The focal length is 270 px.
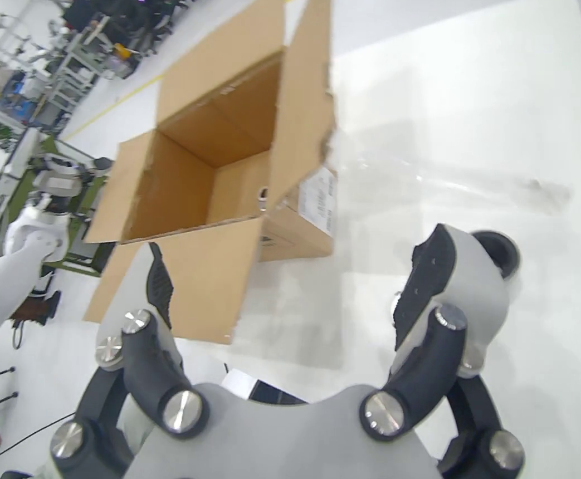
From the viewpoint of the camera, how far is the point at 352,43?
143.0cm

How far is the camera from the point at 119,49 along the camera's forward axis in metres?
3.805

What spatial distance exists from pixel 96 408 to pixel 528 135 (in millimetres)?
431

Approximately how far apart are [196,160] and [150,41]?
479.5 cm

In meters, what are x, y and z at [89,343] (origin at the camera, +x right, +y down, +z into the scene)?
(-1.511, 0.787, 1.944)

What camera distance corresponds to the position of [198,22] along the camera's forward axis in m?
3.328

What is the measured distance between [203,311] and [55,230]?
0.491m

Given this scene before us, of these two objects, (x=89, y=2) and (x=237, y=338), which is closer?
(x=237, y=338)

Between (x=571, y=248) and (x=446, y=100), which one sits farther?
(x=446, y=100)

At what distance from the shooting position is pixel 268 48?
34.0 cm

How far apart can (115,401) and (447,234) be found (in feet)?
0.385

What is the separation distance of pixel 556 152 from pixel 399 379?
0.357 m

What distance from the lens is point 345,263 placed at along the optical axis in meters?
0.379

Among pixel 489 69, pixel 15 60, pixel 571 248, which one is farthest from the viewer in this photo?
pixel 15 60

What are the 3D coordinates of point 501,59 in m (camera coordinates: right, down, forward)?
(0.288, -0.246, 0.326)

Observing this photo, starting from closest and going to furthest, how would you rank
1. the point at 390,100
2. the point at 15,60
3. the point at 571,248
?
the point at 571,248 < the point at 390,100 < the point at 15,60

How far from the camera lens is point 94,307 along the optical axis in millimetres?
368

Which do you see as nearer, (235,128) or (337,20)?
(235,128)

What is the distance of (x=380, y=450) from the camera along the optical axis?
2.09 inches

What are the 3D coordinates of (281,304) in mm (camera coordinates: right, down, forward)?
(-17, 104, 420)

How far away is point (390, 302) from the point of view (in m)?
0.327

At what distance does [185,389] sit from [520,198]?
36.0 cm

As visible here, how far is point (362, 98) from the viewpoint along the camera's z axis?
442 mm
